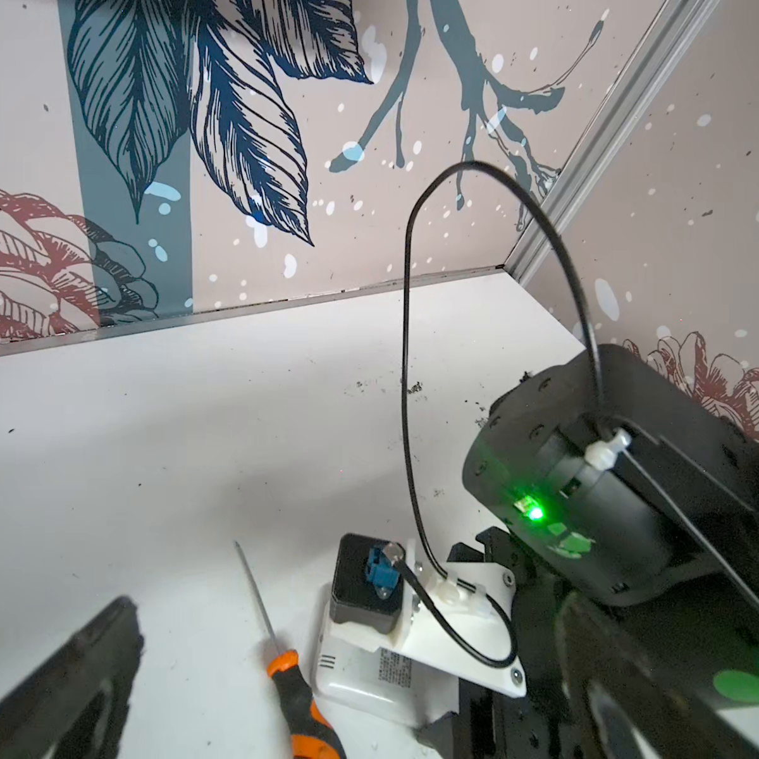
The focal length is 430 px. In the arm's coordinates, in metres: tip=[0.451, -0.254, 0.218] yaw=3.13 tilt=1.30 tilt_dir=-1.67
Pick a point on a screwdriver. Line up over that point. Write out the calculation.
Screwdriver: pixel (317, 734)
Spot straight below the gripper: (231, 758)
Gap right in the image ≈ 0.042 m
Gap up in the image ≈ 0.008 m
Image right, in the arm's axes = (cos(yaw), sin(yaw)) = (cos(3.13), sin(3.13)) = (-1.000, 0.012)
Image up, in the arm's axes = (-sin(yaw), cos(yaw)) = (-0.012, -1.000)
Move = gap right × image right + gap up × image up = 0.042 × (-1.000, 0.012) + 0.008 × (-0.012, -1.000) = (-0.042, -0.007) m
Goal = tip + move = (0.451, -0.254) + (-0.042, -0.007) = (0.409, -0.261) m
Distance to move = √((-0.042)² + (-0.007)²) = 0.043 m
Lined up to begin with (within 0.02 m)? 0.043 ≥ 0.02, so no
